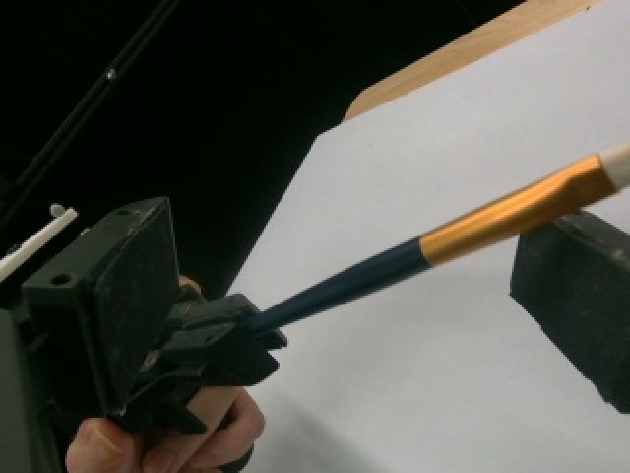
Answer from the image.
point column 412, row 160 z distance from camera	0.39 metres
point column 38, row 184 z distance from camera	1.01 metres
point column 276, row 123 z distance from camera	1.37 metres
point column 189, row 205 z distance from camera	1.20 metres
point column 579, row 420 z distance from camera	0.17 metres
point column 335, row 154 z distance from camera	0.55 metres
